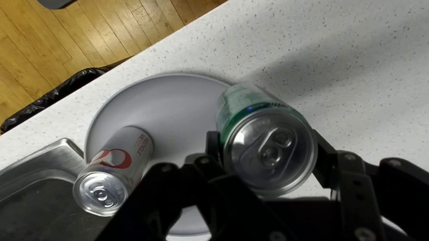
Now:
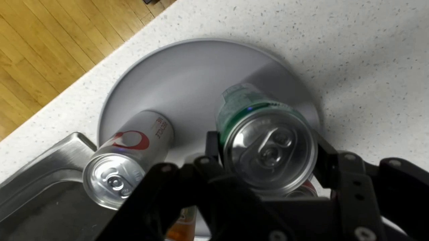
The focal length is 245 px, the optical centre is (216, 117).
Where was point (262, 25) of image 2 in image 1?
[237, 66]
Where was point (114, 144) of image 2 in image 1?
[100, 162]
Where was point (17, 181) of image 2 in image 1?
[5, 176]
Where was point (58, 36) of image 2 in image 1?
[45, 18]
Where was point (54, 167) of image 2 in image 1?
[41, 166]
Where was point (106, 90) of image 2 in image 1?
[96, 105]
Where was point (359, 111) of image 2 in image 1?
hidden
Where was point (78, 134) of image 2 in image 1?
[67, 139]
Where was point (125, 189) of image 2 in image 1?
[108, 199]
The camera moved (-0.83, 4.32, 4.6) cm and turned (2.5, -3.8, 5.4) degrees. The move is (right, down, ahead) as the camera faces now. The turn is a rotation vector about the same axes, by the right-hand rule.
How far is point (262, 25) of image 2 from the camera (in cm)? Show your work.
Match in image 1: (237, 66)
Lens distortion: small
Without the rotation = (237, 66) rotated by (-2.5, 3.8, -5.4) degrees = (249, 74)
Parallax in y = 74 - 25 = 49 px
Pixels from centre = 74 - 117 = -43 px
Depth = (focal length * move down - pixels from centre * move ahead) / parallax = (245 * 4.32 - (-43) * 4.6) / 49 = (1058.4 - (-197.8)) / 49 = 1256.2 / 49 = 25.6 cm
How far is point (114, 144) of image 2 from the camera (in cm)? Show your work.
Match in image 1: (100, 162)
Lens distortion: small
Without the rotation = (100, 162) rotated by (-2.5, 3.8, -5.4) degrees = (123, 182)
Parallax in y = 182 - 144 = 38 px
Pixels from centre = 182 - 117 = 65 px
Depth = (focal length * move down - pixels from centre * move ahead) / parallax = (245 * 4.32 - 65 * 4.6) / 38 = (1058.4 - 299) / 38 = 759.4 / 38 = 20.0 cm
